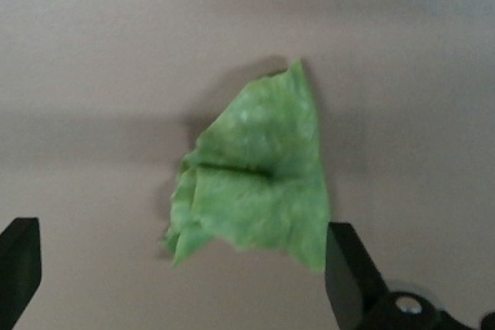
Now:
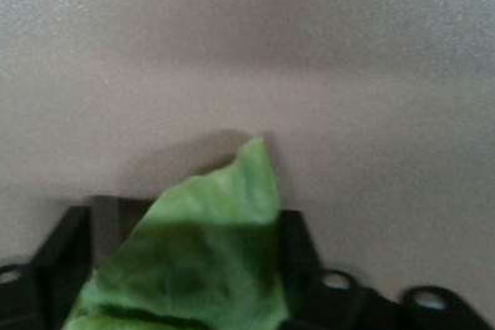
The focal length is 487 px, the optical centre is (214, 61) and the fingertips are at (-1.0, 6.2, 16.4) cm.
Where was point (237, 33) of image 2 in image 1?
out of view
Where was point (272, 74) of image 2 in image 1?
[305, 20]
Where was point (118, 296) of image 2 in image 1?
[212, 157]
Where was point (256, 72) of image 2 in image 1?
[294, 19]
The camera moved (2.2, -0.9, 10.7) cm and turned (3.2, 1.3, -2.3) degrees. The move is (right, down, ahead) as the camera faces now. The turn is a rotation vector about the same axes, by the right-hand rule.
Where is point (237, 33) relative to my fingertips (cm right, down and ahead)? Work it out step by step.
Match in image 1: out of view, so can't triangulate
Depth by eye ≈ 14.8 cm
Right of the camera = (x - centre x) × depth / focal length = (237 - 214) × 14.8 / 487 = 0.7 cm
Down from the camera = (y - centre y) × depth / focal length = (33 - 61) × 14.8 / 487 = -0.9 cm
Offset = (right, down, depth) - fingertips = (0.7, -0.9, 14.8) - (-1.0, 6.2, 16.4) = (1.7, -7.1, -1.6) cm
Between the fingers? no
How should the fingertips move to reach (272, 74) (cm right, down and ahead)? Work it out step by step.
Match in image 1: (305, 20)
Lens distortion: small
With the camera's turn undone = (305, 20) rotated by (-3.2, -1.3, 2.3) degrees = (294, 51)
Disparity in y = 51 - 74 = -23 px
Pixels from centre = 51 - 61 = -10 px
Depth = (focal length × move down - pixels from centre × move ahead) / disparity = (487 × (-0.9) - (-10) × 10.7) / (-23) = (-438.3 - (-107)) / (-23) = -331.3 / (-23) = 14.4 cm
Right of the camera = (x - centre x) × depth / focal length = (272 - 214) × 14.4 / 487 = 1.7 cm
Down from the camera = (y - centre y) × depth / focal length = (74 - 61) × 14.4 / 487 = 0.4 cm
Offset = (right, down, depth) - fingertips = (1.7, 0.4, 14.4) - (-1.0, 6.2, 16.4) = (2.7, -5.8, -2.0) cm
Between the fingers? no
